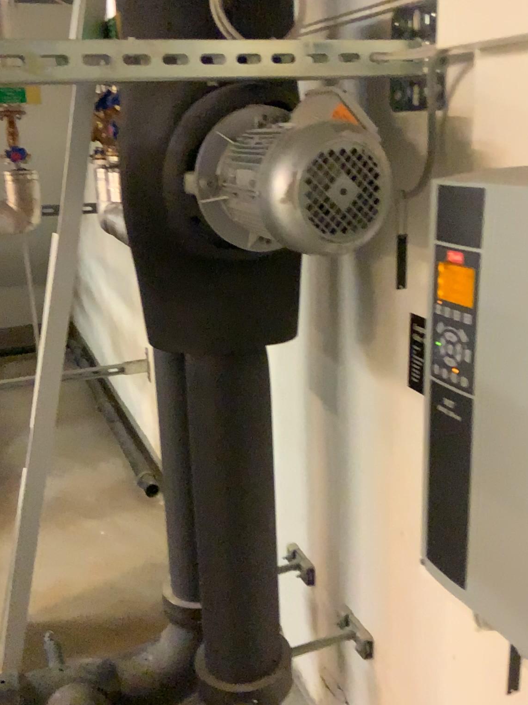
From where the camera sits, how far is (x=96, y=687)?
1.63m

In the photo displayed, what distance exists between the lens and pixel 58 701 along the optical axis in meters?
1.57

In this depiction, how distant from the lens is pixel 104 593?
2.59 meters

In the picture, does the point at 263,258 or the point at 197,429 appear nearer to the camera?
the point at 263,258

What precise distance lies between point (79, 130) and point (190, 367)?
87cm

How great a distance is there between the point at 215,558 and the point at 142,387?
2.18m

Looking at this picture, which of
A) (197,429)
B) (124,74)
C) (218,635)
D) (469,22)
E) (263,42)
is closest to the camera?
(469,22)

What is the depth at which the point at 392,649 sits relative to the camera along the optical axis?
1443 millimetres

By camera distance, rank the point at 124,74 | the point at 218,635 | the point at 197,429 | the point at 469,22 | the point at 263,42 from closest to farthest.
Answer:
the point at 469,22 < the point at 124,74 < the point at 263,42 < the point at 197,429 < the point at 218,635

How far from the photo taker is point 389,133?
1.18m

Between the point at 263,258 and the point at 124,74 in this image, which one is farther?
the point at 263,258

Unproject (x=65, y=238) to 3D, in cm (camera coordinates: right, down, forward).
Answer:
(-55, -32, 205)

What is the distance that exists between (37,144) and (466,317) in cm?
367

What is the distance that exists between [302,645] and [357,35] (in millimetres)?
1205

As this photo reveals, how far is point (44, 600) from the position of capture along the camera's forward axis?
2536 millimetres

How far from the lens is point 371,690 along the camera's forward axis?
5.17ft

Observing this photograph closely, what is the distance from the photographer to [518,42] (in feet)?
2.45

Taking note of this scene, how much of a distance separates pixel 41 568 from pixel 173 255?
1950 mm

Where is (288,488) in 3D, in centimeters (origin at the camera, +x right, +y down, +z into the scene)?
(6, 34, 186)

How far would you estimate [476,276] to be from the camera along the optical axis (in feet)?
2.08

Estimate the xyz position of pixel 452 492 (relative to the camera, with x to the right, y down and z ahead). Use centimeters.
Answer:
(19, 14, 73)

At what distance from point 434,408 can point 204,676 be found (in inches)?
38.8

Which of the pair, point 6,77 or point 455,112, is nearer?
point 6,77
